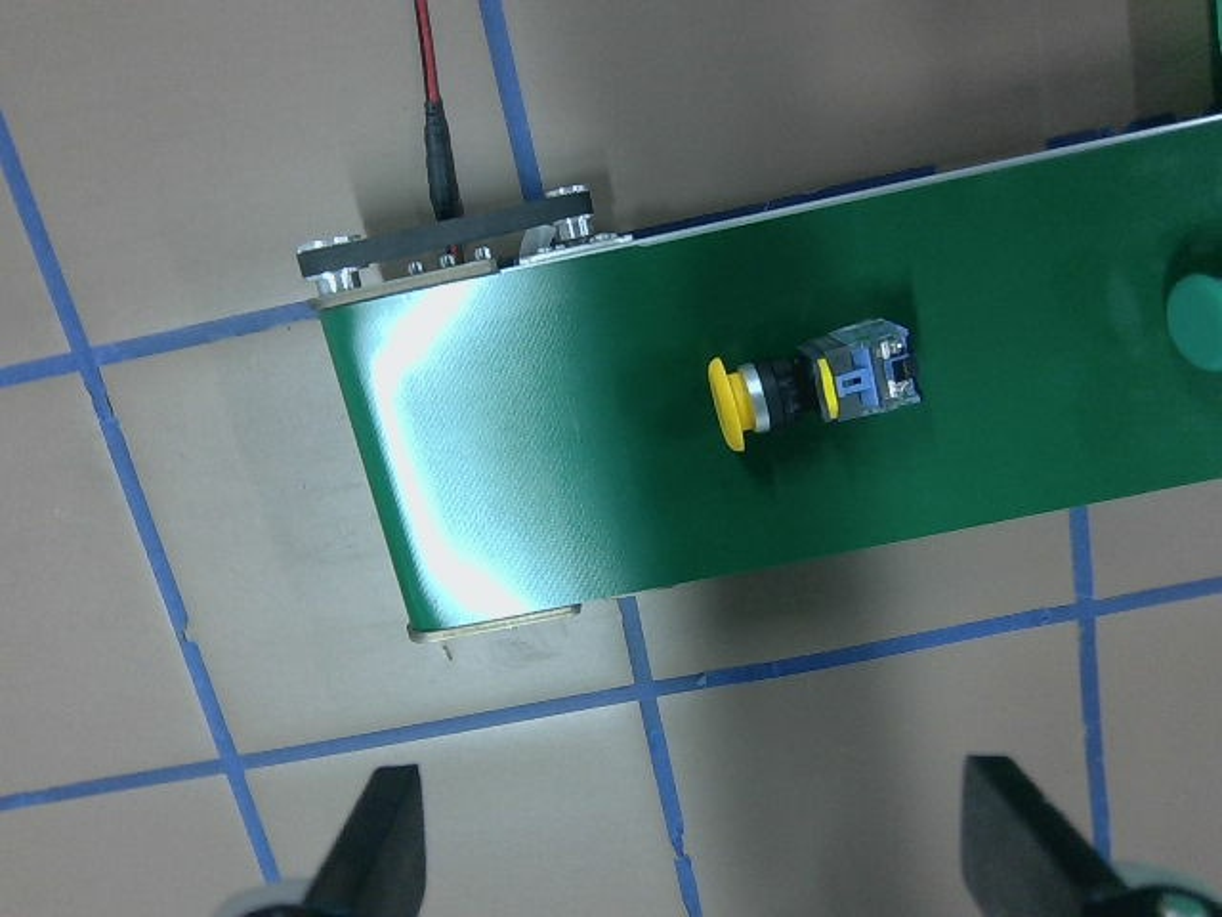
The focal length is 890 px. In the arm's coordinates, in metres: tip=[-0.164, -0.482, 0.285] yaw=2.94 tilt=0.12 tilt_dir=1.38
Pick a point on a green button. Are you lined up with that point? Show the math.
Green button: pixel (1190, 304)
Going straight down, the gripper lands at: (646, 471)
Offset right in the picture ≈ 0.219 m
Offset up in the picture ≈ 0.066 m
Picture right, in the arm's axes = (cos(yaw), sin(yaw)) = (cos(2.94), sin(2.94)) = (-0.980, 0.200)
Picture up, in the arm's axes = (-sin(yaw), cos(yaw)) = (-0.200, -0.980)
Move = offset right * picture right + offset up * picture up = 0.219 * (-0.980, 0.200) + 0.066 * (-0.200, -0.980) = (-0.228, -0.021) m
Goal = tip + move = (-0.164, -0.482) + (-0.228, -0.021) = (-0.392, -0.503) m
Length of the move = sqrt((-0.228)^2 + (-0.021)^2) = 0.229 m
Lined up (within 0.02 m)? 0.229 >= 0.02, so no
